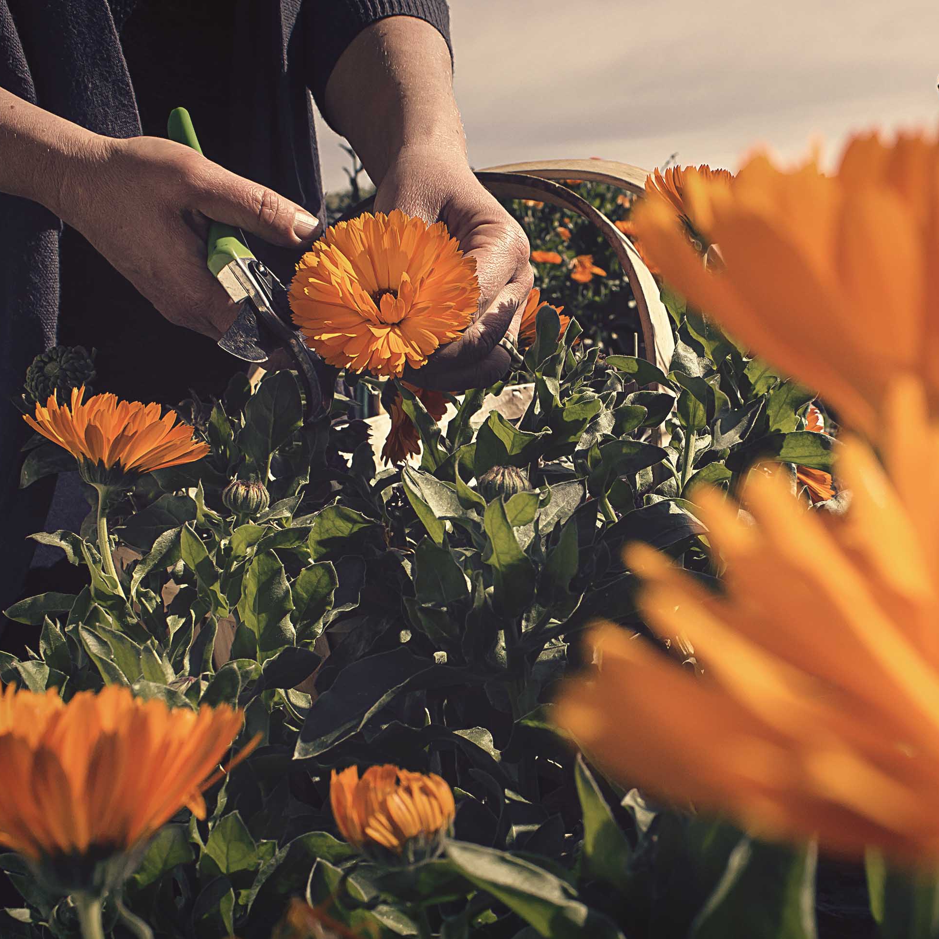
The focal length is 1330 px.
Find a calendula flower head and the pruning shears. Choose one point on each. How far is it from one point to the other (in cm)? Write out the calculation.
Calendula flower head: at (384, 294), depth ≈ 50.2 cm
Pruning shears: at (252, 296), depth ≈ 61.1 cm
Difference across the image ≈ 7.5 cm
Depth difference = 61.1 − 50.2 = 10.9 cm
Total distance = √(difference across the image² + depth difference²) = √(7.5² + 10.9²) = 13.2 cm
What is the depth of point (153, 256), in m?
0.65
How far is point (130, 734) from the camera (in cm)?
30.8
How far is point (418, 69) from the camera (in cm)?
79.8
